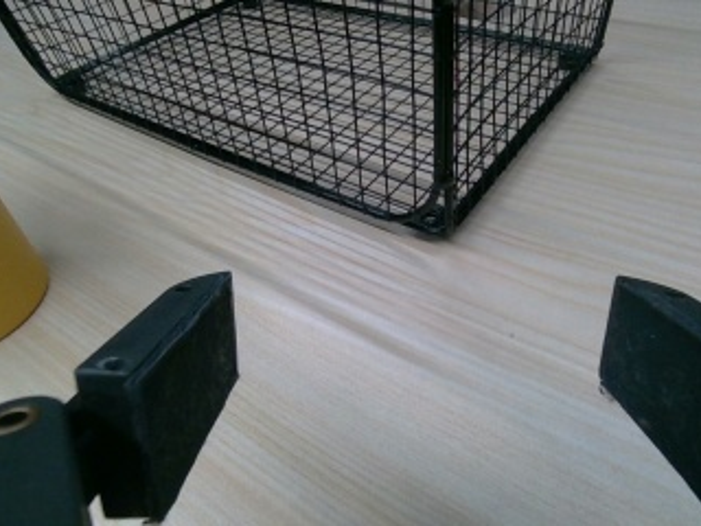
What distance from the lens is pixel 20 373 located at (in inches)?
7.25

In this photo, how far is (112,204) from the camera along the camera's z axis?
0.824ft

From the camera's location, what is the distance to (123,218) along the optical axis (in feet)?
0.796

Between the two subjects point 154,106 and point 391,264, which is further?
point 154,106

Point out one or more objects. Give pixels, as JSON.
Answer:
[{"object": "basket", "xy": [347, 99]}]

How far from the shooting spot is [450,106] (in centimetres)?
15.4

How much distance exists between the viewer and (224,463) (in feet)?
0.496

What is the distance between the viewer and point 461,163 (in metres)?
0.237

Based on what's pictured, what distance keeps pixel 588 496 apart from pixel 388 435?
0.196ft

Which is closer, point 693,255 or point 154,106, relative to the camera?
point 693,255

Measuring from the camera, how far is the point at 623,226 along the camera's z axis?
7.88 inches

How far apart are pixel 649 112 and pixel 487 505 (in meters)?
0.232

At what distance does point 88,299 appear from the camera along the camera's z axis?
0.679 feet

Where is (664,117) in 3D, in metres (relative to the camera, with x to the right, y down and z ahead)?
(0.171, -0.079, 0.250)

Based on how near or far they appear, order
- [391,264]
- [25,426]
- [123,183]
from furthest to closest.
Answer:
[123,183] > [391,264] > [25,426]

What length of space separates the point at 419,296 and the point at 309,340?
0.046m

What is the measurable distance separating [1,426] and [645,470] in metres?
0.154

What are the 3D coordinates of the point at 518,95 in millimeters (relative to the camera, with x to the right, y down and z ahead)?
(98, -98, 273)
